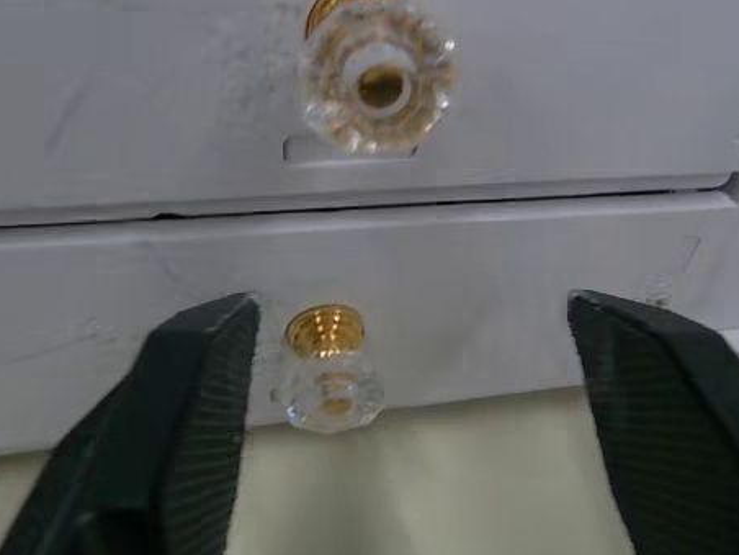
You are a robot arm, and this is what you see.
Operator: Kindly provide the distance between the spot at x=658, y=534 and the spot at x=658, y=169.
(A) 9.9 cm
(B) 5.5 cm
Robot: (B)
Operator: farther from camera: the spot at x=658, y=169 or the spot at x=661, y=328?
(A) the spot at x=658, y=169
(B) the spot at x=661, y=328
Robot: (A)
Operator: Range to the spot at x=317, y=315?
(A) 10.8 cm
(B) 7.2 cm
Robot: (A)
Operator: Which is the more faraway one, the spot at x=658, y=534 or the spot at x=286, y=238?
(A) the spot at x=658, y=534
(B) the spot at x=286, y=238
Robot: (B)
